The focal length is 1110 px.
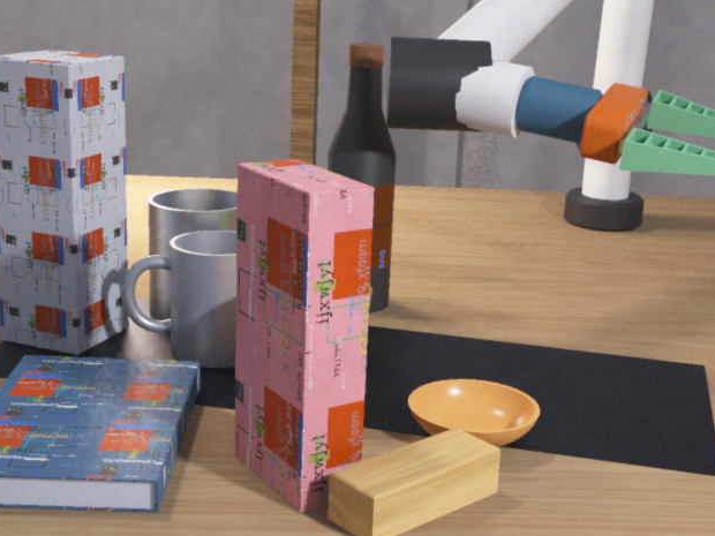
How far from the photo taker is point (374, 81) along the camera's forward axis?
3.093 ft

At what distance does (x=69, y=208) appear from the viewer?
82.7cm

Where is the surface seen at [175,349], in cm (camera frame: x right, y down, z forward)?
(-14.0, 6.3, 85.9)

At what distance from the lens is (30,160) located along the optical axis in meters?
0.829

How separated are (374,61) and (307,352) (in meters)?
0.394

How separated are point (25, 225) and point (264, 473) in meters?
0.303

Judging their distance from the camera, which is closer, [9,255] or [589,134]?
[589,134]

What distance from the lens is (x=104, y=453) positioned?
0.659 metres

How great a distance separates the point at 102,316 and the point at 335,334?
0.324m

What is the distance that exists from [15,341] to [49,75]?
216 millimetres

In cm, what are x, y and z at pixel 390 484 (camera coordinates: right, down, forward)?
(1.8, 12.0, 61.4)

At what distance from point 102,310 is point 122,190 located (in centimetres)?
9.6

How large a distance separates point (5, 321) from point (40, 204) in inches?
4.18

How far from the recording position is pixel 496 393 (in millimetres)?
777

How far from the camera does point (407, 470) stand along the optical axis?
63.1 cm

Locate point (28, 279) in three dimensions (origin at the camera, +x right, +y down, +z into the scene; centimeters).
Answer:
(-25.3, 0.9, 85.9)

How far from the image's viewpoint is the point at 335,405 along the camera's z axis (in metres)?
0.634

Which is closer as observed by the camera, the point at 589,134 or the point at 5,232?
the point at 589,134

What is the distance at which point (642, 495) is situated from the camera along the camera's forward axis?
2.229 feet

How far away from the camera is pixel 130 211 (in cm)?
130.2
